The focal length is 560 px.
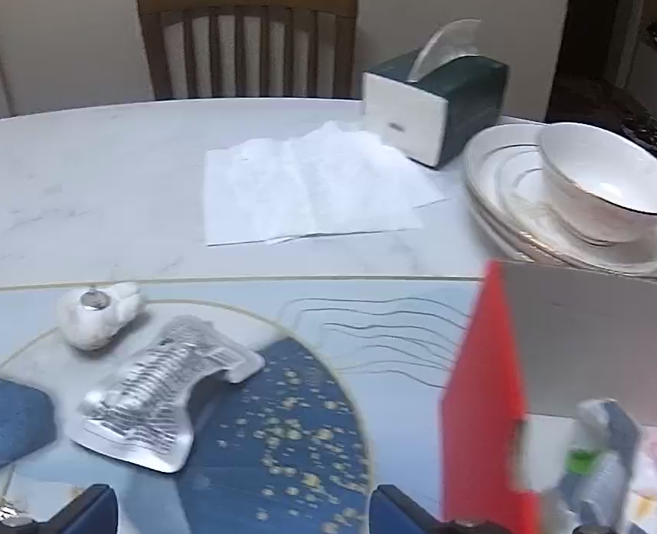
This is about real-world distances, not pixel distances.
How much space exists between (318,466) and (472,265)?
204mm

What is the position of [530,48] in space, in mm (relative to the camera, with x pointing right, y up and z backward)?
(483, 525, -1225)

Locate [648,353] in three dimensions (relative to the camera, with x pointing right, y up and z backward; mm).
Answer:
(178, -39, -277)

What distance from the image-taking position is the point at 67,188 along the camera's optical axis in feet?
1.57

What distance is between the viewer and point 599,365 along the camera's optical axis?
286 millimetres

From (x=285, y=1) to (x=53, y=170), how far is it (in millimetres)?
748

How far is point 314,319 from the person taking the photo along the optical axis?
36.7cm

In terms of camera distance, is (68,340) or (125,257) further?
(125,257)

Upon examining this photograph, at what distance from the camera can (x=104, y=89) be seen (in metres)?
1.22

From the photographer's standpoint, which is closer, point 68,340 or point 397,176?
point 68,340

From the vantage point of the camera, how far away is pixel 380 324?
1.210 feet

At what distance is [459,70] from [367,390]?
0.34 meters

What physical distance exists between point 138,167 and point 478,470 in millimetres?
410

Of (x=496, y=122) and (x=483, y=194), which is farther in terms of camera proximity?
(x=496, y=122)

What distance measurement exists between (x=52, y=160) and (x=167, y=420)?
0.35 metres

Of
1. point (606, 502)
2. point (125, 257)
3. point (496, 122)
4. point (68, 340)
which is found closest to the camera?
point (606, 502)

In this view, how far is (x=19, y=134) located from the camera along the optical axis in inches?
22.33

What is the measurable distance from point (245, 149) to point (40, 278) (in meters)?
0.22

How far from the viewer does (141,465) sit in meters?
0.27

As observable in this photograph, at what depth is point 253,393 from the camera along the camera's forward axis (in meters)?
0.32

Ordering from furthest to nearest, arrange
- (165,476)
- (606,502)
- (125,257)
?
(125,257)
(165,476)
(606,502)

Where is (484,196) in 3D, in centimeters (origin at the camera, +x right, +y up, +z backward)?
(11.4, 5.3, -40.5)

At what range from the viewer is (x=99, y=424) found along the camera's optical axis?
286mm
